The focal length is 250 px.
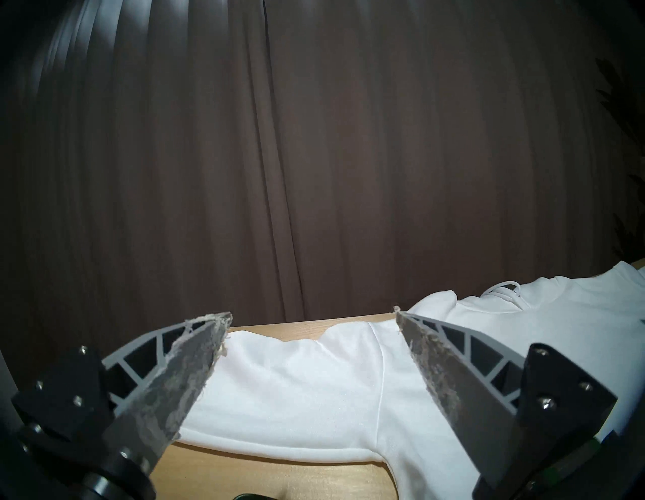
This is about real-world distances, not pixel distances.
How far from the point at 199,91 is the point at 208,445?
1.148 m

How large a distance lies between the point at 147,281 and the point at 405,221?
45.61 inches

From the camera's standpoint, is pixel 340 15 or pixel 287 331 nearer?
pixel 287 331

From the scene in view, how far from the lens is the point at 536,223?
0.918 metres

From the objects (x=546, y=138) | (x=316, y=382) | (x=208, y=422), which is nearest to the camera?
(x=208, y=422)

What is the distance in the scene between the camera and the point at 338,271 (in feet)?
3.334

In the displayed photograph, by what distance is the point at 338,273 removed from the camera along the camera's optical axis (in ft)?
3.338

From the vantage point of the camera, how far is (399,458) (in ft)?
0.512

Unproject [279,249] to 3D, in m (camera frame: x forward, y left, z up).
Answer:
(0.985, 0.160, -0.004)

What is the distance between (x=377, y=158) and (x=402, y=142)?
0.123 meters

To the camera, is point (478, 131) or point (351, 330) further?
point (478, 131)

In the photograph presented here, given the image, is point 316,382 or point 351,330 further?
point 351,330

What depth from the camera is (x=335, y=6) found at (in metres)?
0.856

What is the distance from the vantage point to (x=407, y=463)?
150 mm

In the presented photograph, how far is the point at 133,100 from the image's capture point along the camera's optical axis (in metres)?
0.921

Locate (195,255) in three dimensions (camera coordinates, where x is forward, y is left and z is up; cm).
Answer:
(100.6, 52.0, -3.0)

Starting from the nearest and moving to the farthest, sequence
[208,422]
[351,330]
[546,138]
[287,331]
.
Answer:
[208,422]
[351,330]
[287,331]
[546,138]

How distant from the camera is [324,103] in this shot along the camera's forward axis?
36.09 inches

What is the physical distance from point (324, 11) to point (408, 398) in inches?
51.17

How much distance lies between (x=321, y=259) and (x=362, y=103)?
2.086 feet

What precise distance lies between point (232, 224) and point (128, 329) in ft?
2.543

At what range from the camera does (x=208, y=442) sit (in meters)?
0.191

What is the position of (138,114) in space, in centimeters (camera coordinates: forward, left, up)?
(92.9, 78.8, 58.8)
